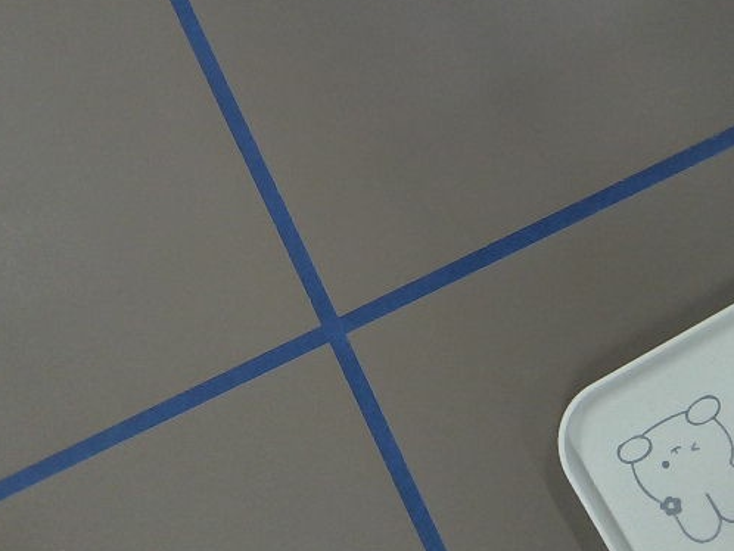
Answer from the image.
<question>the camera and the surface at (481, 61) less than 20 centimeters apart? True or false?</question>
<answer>False.</answer>
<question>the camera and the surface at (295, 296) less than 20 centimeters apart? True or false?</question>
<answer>False.</answer>
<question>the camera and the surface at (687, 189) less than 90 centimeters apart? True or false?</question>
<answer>True.</answer>
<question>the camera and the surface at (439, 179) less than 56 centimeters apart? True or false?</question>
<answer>True.</answer>
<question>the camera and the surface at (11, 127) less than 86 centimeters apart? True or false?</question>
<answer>True.</answer>
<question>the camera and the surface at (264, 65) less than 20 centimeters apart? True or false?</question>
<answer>False.</answer>
